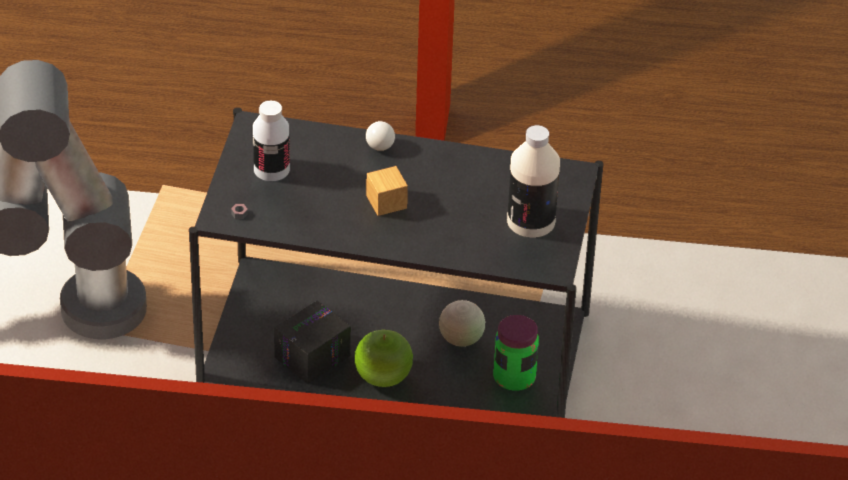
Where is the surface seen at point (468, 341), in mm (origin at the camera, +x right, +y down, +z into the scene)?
(64, 146, 3889)

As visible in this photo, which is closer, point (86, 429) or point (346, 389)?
point (86, 429)

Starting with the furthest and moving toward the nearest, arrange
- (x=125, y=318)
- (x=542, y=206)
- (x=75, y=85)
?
1. (x=75, y=85)
2. (x=125, y=318)
3. (x=542, y=206)

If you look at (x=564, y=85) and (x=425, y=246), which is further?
(x=564, y=85)

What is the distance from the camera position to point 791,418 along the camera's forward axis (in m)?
3.852

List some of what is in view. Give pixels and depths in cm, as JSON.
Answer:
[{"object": "ball", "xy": [380, 136], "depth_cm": 376.4}, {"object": "block", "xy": [387, 190], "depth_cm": 367.1}]

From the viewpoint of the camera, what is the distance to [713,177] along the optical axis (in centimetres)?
556.7

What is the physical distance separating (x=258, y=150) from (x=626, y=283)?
65.1 cm

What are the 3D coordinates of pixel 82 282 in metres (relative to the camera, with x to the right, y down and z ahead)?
(-0.491, 0.061, 3.895)

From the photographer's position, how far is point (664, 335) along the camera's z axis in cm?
396.5

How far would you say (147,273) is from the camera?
13.224ft

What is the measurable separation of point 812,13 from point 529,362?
235.1 centimetres

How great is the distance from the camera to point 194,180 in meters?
5.522

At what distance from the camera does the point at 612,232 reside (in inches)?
214.23

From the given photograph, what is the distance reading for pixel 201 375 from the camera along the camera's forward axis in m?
3.860

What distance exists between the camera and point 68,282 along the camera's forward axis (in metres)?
3.963

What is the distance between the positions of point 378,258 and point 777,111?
225.4 centimetres

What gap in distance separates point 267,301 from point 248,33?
6.451 feet
